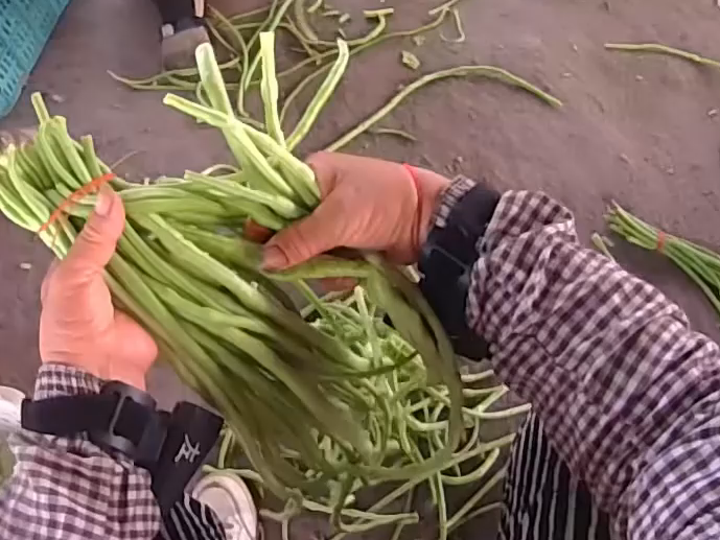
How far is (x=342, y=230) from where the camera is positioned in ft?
1.18

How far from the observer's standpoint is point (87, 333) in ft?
1.04

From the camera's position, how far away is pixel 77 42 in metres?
1.11

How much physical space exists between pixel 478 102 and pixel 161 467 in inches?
30.53

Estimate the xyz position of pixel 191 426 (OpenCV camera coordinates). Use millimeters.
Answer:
(-95, 91, 354)

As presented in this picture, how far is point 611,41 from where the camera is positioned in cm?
100.5

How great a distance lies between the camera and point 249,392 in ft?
1.25

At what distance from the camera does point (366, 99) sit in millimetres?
988

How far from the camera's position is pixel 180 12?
1.05m

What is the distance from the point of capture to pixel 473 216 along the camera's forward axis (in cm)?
35.2

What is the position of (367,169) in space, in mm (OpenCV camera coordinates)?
(5, -56, 364)

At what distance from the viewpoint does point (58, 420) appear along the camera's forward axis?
0.987 ft

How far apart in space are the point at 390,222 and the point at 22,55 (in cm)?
105.2

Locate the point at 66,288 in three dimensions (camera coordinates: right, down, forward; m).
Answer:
(-0.154, 0.010, 0.314)
